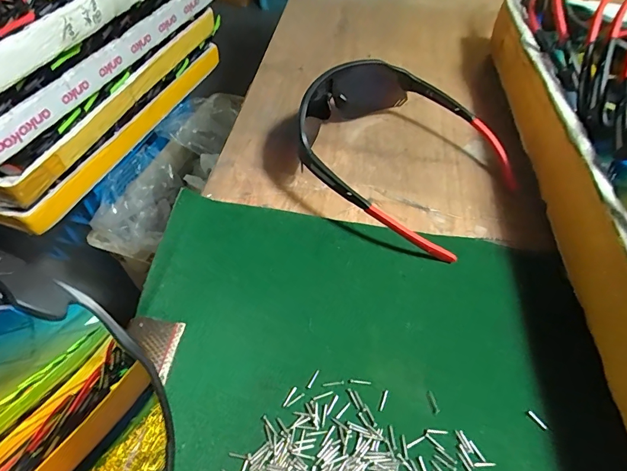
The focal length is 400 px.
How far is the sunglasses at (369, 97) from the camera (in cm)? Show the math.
Endpoints: (336, 66), (513, 189)
Actual span: about 17.9 cm
Span in the image = sqrt((513 - 336)^2 + (189 - 66)^2) = 216 px
Distance = focal length * actual span / span in the image = 400 * 17.9 / 216 = 33.1 cm
